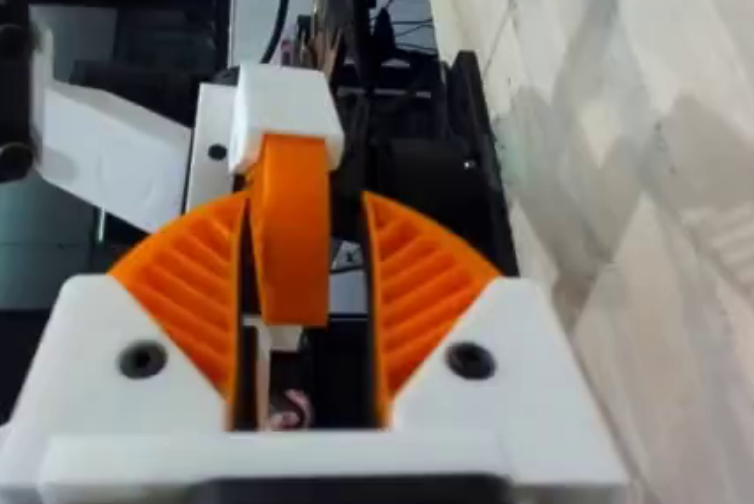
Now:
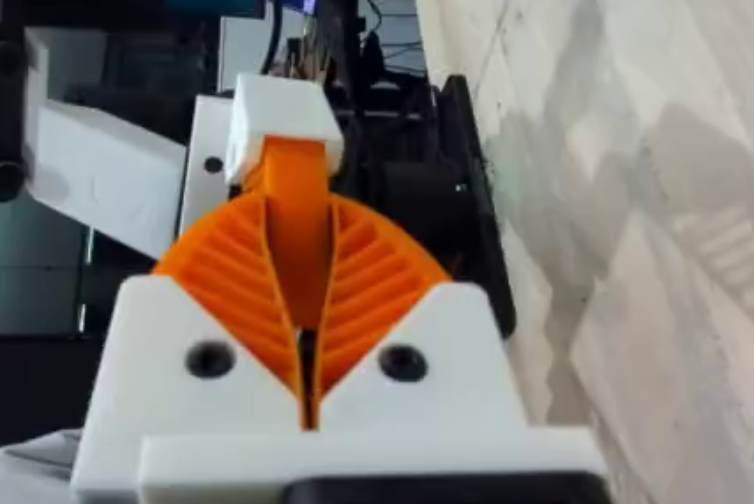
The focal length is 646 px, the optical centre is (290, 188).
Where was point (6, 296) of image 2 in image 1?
[19, 272]
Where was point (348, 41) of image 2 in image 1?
[359, 19]
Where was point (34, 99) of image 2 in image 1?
[40, 82]
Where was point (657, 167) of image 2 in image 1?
[668, 143]
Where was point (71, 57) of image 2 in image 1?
[80, 34]
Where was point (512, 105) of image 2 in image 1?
[523, 81]
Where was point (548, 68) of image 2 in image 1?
[559, 43]
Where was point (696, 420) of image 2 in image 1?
[701, 396]
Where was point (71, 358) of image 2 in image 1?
hidden
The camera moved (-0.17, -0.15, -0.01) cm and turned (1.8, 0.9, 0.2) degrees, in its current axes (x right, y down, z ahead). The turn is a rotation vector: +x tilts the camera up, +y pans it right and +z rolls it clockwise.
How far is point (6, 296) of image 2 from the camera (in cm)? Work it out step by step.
Match in image 1: (19, 272)
Lens distortion: small
Corrected for the turn = (19, 272) rotated by (-1.8, -0.9, -0.2) degrees = (6, 294)
Disparity in y = 294 - 296 = -2 px, too small to triangulate
Depth ≈ 328.6 cm
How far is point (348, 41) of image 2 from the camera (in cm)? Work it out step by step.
Match in image 1: (359, 19)
Lens distortion: small
Corrected for the turn = (359, 19) rotated by (-1.8, -0.9, -0.2) degrees = (348, 41)
Disparity in x = 348 - 348 = 0 px, too small to triangulate
Depth ≈ 102.8 cm
